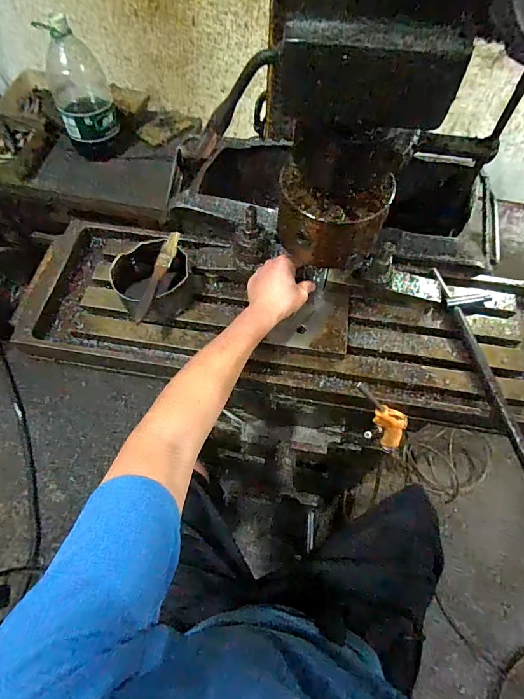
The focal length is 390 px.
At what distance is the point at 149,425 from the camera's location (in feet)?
1.122

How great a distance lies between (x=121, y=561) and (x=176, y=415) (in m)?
0.135

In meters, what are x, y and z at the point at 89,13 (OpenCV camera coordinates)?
(-0.610, -1.175, 1.396)

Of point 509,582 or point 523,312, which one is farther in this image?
point 509,582

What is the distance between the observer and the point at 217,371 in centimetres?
40.4

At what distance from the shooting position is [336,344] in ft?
1.753

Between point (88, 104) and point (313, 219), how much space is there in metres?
1.251

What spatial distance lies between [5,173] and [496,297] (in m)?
1.532

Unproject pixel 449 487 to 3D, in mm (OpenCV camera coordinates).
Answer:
(619, 463, 1275)

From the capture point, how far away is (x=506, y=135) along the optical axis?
146.6 cm

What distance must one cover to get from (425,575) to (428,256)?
49.9 cm

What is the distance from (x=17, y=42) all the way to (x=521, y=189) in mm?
2090

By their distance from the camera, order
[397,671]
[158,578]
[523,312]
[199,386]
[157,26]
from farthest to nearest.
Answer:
[157,26] > [523,312] > [397,671] > [199,386] > [158,578]

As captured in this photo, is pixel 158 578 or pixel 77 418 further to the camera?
pixel 77 418

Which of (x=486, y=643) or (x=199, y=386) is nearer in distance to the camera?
(x=199, y=386)

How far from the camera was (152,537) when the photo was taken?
0.267 meters

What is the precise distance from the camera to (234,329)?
1.478 ft

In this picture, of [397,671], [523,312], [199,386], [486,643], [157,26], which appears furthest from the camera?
[157,26]

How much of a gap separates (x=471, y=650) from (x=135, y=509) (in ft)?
4.368

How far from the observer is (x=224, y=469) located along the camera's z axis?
0.687 m

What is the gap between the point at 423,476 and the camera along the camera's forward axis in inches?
52.15

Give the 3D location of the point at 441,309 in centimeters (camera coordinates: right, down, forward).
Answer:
(26.4, -5.7, 57.9)

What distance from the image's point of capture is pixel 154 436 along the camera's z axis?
33.5cm
